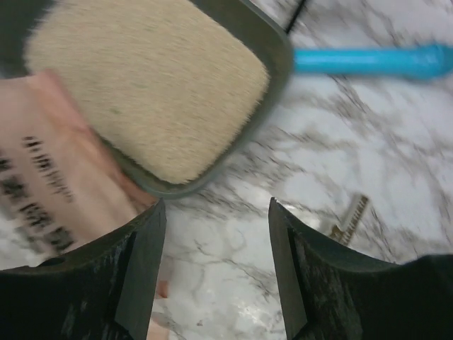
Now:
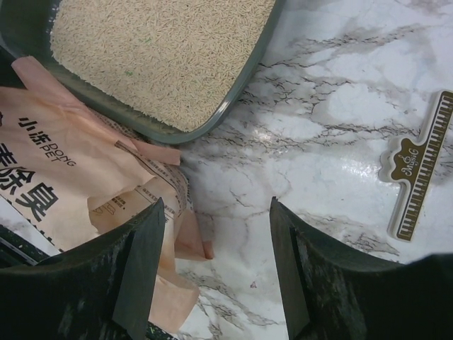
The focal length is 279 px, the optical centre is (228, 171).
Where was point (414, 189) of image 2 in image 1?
hidden
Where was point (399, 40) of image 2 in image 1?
[340, 150]
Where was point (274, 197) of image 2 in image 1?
[230, 250]
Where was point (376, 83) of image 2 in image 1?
[320, 177]
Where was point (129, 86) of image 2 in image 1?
[113, 123]
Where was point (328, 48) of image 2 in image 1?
[292, 140]
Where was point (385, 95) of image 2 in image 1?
[325, 187]
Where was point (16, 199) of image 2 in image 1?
moved
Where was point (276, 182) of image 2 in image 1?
[234, 238]
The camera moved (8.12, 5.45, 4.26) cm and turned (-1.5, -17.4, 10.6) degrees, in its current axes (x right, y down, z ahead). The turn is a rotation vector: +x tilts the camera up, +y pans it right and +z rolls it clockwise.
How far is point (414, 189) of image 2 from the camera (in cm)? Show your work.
In image 1: hidden, so can't triangulate
Depth ≈ 26.7 cm
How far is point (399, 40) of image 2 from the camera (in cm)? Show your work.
In image 1: (340, 150)
Lens distortion: small
Without the rotation = (340, 150) rotated by (1.5, 17.4, -10.6) degrees = (448, 105)
Parallax in y = 105 - 40 = 65 px
Pixels from centre = 105 - 171 = -66 px
Depth = (focal length * move down - pixels from centre * move ahead) / parallax = (279 * 5.45 - (-66) * 4.26) / 65 = (1520.55 - (-281.16)) / 65 = 1801.71 / 65 = 27.7 cm
